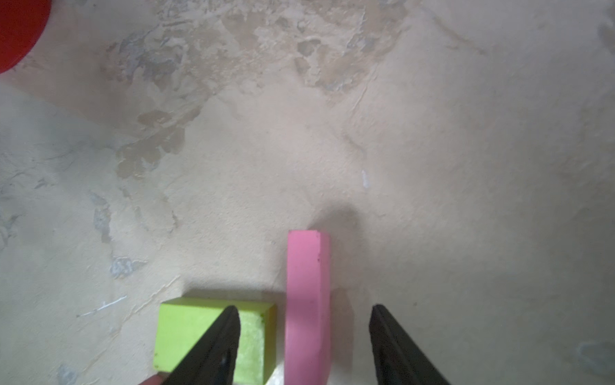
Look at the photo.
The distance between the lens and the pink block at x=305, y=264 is 9.5 centimetres.
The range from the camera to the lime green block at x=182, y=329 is 11.5 centimetres.
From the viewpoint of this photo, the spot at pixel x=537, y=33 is 12.1 centimetres away.
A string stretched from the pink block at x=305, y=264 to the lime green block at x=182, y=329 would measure 7.4 centimetres.
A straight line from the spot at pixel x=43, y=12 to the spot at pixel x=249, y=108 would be 25.4 centimetres long.
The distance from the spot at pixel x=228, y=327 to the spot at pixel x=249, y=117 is 11.2 centimetres.
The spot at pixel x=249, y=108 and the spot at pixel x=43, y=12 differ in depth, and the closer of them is the spot at pixel x=249, y=108.
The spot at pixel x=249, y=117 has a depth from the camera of 14.9 centimetres.
